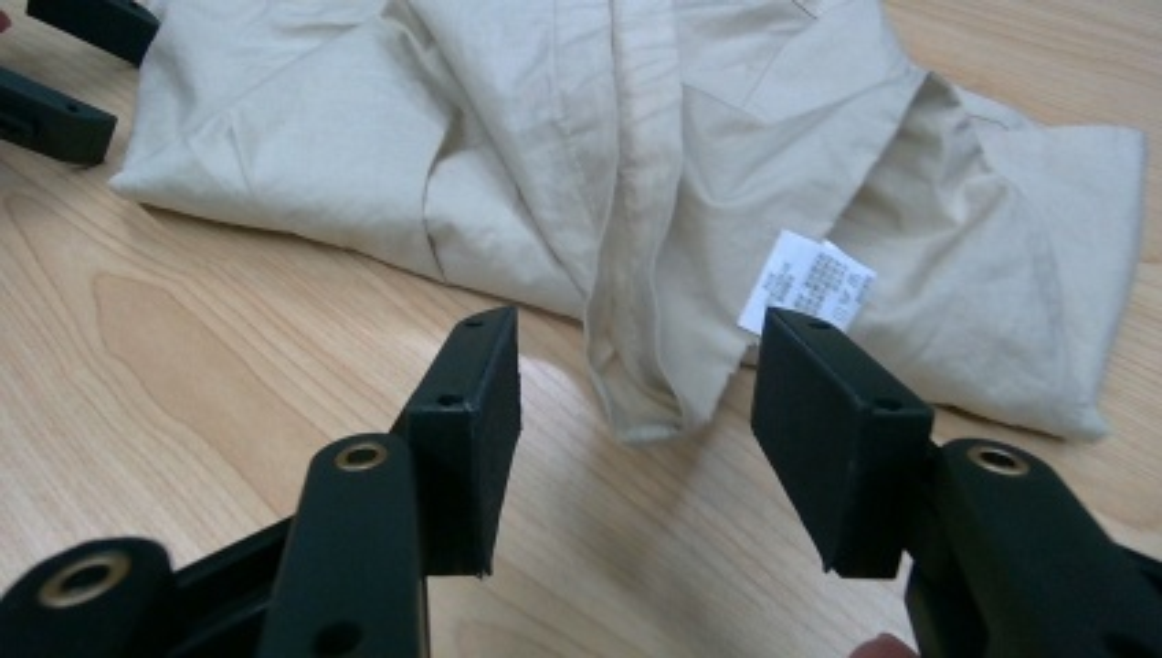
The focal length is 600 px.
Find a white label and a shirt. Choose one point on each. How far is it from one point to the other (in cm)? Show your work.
White label: at (807, 281), depth ~ 14.1 cm
Shirt: at (645, 398), depth ~ 13.4 cm
Difference across the image ~ 4.7 cm
Depth difference = 14.1 - 13.4 = 0.7 cm
Distance = sqrt(difference across the image**2 + depth difference**2) = sqrt(4.7**2 + 0.7**2) = 4.8 cm
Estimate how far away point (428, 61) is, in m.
0.19
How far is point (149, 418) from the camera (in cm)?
15.6
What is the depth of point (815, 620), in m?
0.13
